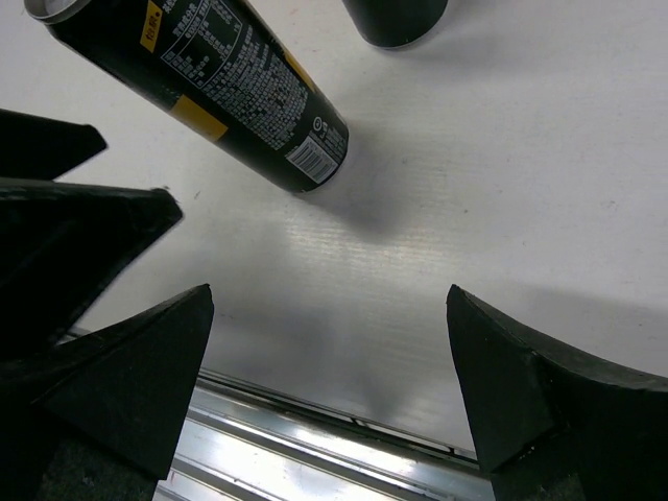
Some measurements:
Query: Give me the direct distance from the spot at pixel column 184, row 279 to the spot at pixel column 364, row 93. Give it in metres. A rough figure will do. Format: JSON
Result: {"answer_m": 0.17}
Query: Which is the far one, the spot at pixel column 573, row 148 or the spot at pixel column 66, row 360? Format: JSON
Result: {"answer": "spot at pixel column 573, row 148"}
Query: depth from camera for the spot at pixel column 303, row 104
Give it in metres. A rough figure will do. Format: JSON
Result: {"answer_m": 0.19}
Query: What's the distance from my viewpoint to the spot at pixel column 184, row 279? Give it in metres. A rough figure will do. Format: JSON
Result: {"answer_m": 0.27}
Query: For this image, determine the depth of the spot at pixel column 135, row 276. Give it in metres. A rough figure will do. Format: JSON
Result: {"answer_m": 0.29}
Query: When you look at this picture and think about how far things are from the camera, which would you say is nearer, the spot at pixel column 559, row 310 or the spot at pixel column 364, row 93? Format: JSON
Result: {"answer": "spot at pixel column 559, row 310"}
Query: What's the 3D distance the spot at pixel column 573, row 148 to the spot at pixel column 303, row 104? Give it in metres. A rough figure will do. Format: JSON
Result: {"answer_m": 0.13}
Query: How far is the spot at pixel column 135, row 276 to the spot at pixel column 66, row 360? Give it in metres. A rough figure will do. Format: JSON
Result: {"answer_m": 0.23}
